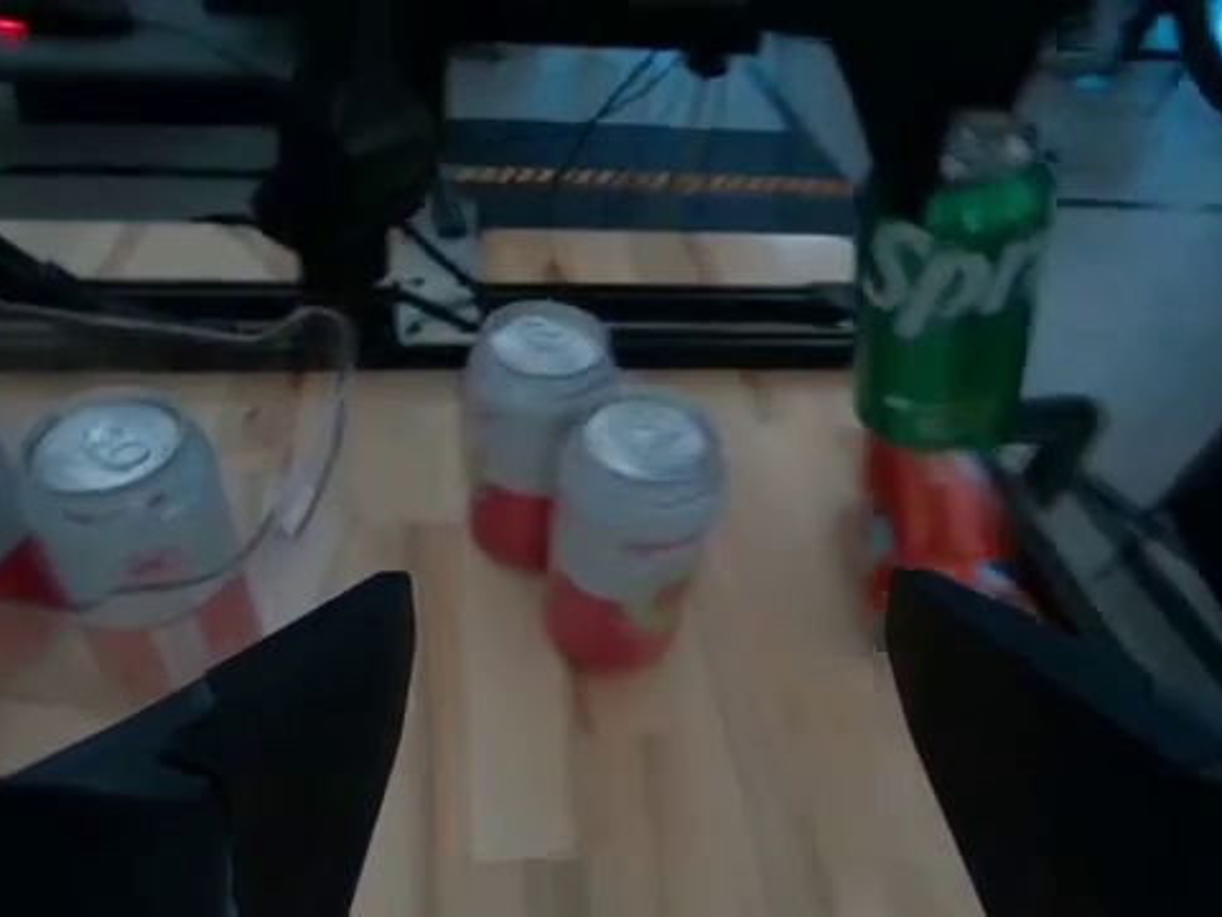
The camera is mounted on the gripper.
1. A scanner reads this picture one horizontal line at a time, beginning with the top line. Which of the white can seen at column 640, row 462 or the green can seen at column 945, row 266 does it reach first?
The green can.
2. Setting something down next to the green can seen at column 945, row 266 but not between the green can seen at column 945, row 266 and the white can seen at column 640, row 462, which side of the green can seen at column 945, row 266 should it go, right or left?
Right.
3. If a hand at the photo's centre reaches for the red can seen at column 935, row 505, does it go left or right?
Right.
4. To line the white can seen at column 640, row 462 up vertically with the red can seen at column 935, row 505 in the picture, must the white can seen at column 640, row 462 slide to the right?
Yes.
5. Sweeping sideways from the photo's centre, which direction gets you to the edge without ever passing the green can seen at column 945, row 266, right or left?
Left.
